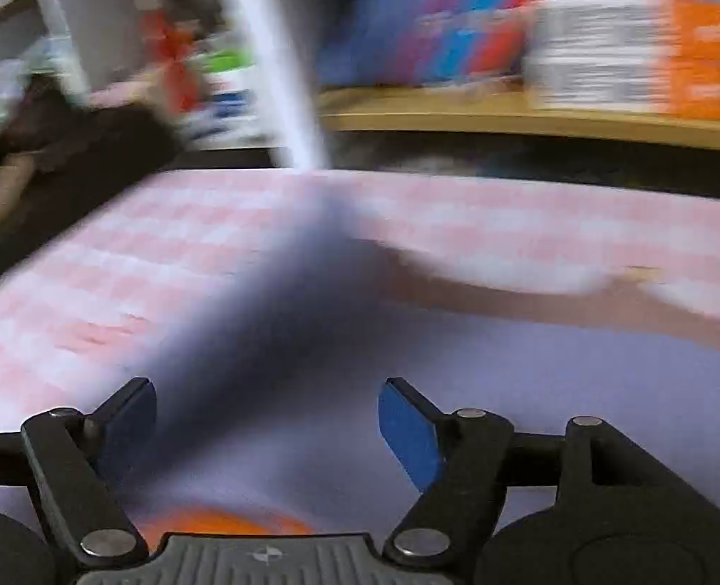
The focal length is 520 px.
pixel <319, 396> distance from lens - 0.233 metres
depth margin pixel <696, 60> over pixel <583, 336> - 0.051 metres
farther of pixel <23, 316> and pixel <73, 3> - pixel <73, 3>
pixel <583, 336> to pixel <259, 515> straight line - 0.152 metres
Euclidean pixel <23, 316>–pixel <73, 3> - 0.518 metres
